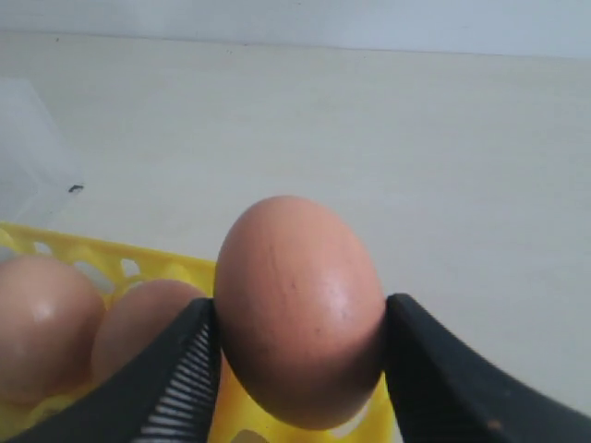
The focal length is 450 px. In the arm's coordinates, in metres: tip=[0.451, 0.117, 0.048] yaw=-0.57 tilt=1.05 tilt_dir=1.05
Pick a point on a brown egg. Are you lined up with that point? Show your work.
Brown egg: at (297, 309)
Going straight down, the gripper lands at: (300, 331)
Offset right in the picture: about 0.001 m
Offset up in the picture: about -0.007 m, after correcting for the viewing angle (in raw pixels, the point is above the landing spot)
Picture right, in the arm's axes = (cos(yaw), sin(yaw)) = (cos(-0.57), sin(-0.57)) = (0.842, -0.540)
Picture up, in the arm's axes = (-sin(yaw), cos(yaw)) = (0.540, 0.842)
Move = offset right * picture right + offset up * picture up = 0.001 * (0.842, -0.540) + (-0.007) * (0.540, 0.842) = (-0.003, -0.006) m
Target = tip + move = (0.451, 0.117) + (-0.003, -0.006) = (0.448, 0.111) m
Length of the move = sqrt((-0.003)^2 + (-0.006)^2) = 0.007 m
Lined up (within 0.02 m)? 0.007 < 0.02, so yes
